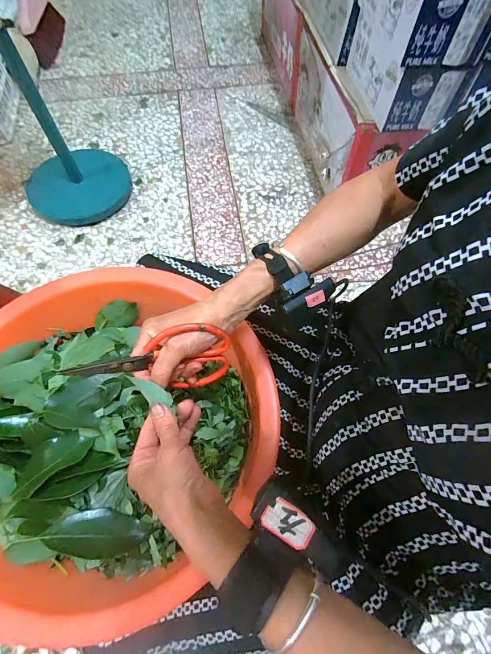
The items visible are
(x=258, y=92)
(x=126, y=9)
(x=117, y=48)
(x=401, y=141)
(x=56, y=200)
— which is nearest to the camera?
(x=401, y=141)

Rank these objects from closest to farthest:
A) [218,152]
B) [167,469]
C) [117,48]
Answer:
[167,469] → [218,152] → [117,48]

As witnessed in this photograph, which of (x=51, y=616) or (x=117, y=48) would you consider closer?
(x=51, y=616)

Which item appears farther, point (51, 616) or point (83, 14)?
point (83, 14)

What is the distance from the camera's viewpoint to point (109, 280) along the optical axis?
45.7 cm

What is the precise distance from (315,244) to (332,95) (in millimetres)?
861

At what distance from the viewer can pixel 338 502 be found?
1.094ft

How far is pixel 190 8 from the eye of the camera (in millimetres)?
1774

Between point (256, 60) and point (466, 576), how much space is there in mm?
1928

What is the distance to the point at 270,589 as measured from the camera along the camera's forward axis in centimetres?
21.5

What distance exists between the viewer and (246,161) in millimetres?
1217

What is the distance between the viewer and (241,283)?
13.26 inches

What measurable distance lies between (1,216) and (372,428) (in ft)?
4.215

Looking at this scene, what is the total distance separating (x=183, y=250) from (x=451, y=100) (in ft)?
2.547

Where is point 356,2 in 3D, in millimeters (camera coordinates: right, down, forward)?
(275, -796, 832)

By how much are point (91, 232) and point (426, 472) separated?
1.114 meters

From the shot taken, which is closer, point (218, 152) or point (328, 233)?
point (328, 233)

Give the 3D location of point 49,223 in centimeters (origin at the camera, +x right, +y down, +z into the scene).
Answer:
(-61.9, -32.6, 109.4)

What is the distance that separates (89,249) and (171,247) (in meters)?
0.246

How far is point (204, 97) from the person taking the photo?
1410mm

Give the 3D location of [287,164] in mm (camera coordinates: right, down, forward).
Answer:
(155, -588, 1215)

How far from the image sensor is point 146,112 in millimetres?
1360

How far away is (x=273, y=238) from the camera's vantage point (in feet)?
3.493
